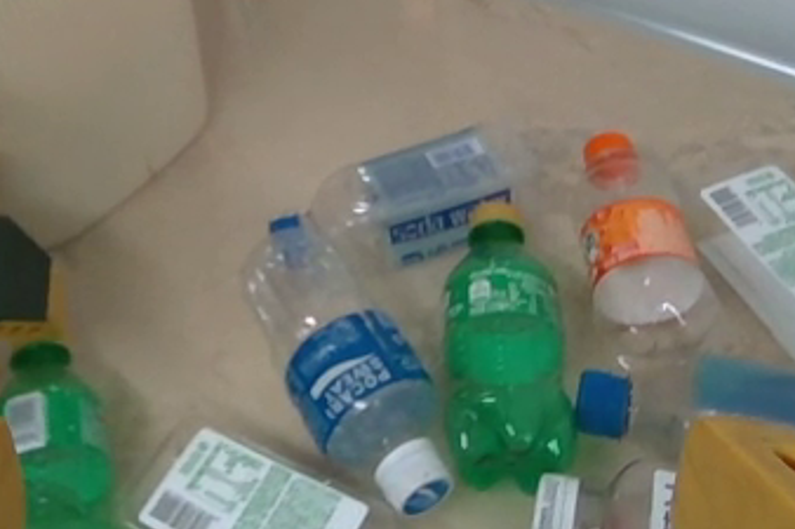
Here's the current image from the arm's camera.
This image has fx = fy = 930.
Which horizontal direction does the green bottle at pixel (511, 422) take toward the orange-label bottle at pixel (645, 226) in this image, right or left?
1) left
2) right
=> 2
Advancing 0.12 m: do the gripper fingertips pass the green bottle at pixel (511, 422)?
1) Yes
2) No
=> 2
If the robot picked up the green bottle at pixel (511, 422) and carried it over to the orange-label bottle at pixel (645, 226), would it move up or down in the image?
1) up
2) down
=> 1
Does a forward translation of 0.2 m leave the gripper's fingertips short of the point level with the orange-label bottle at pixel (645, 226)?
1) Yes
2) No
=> 1
